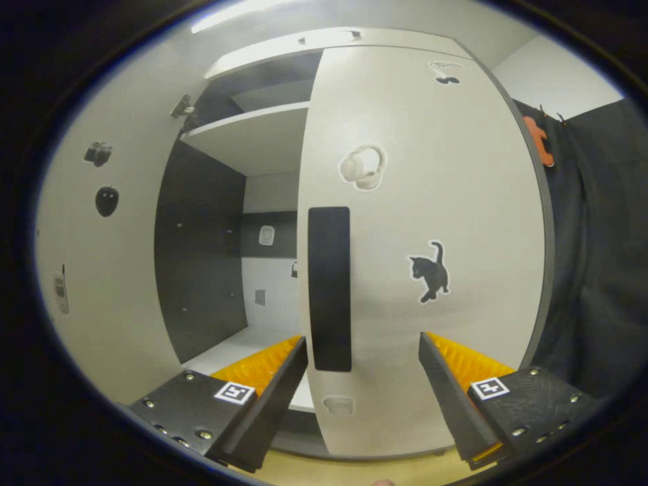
The z-distance from the camera to the surface at (439, 219) is 0.162 meters.
The actual distance between the black handle at pixel (329, 290) and the surface at (273, 203) is close to 0.420 meters.
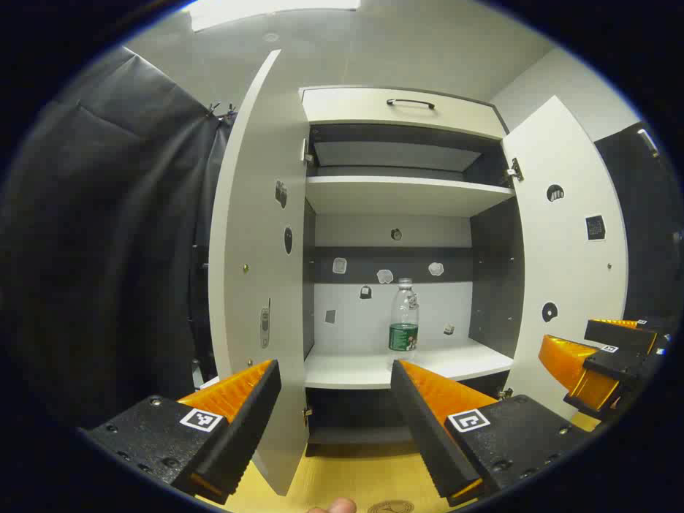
The z-distance from the camera to the open cabinet at pixel (397, 104) is 0.433 meters.
The actual distance between the surface at (448, 329) and the bottle at pixel (404, 319) is close to 0.316 meters.
